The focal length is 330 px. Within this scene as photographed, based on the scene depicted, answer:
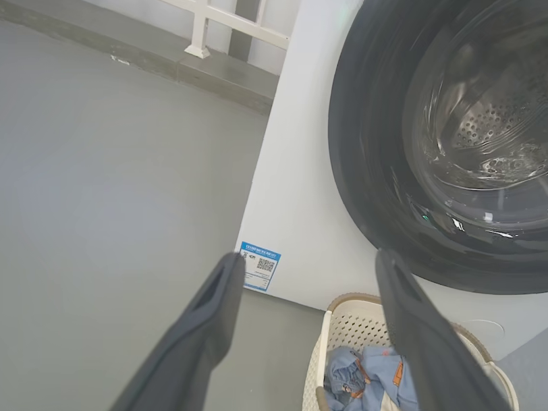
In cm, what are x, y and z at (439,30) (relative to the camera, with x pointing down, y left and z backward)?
(-17.1, -15.9, -30.2)

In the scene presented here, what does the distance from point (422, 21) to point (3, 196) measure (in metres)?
0.71

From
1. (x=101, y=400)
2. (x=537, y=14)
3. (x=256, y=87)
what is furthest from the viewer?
(x=256, y=87)

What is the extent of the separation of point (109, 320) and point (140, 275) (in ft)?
0.29

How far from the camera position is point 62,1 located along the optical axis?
3.510ft

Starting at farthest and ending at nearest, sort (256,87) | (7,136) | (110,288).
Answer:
(256,87) > (7,136) > (110,288)

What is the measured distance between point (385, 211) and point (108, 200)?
532 mm

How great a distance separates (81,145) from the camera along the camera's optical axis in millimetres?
771

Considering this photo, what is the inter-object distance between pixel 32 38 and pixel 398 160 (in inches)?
44.59

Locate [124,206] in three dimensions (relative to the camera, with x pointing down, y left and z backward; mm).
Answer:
(2, 286, -686)

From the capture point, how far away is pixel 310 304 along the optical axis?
1.950ft

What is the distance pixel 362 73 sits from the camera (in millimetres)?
317

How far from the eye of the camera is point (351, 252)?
498 mm

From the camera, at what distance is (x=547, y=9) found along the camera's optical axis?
0.29m

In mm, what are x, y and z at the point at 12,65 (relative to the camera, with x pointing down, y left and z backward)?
(-355, 658, -900)

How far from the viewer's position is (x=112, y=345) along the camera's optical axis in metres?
0.50

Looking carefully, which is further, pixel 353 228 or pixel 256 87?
pixel 256 87

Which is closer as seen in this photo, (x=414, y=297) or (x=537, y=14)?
(x=414, y=297)

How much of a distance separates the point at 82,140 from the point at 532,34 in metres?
0.83

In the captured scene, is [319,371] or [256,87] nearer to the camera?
[319,371]

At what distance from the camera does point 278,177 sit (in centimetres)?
44.1

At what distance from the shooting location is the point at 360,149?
366 mm

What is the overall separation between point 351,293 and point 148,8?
1.09 meters
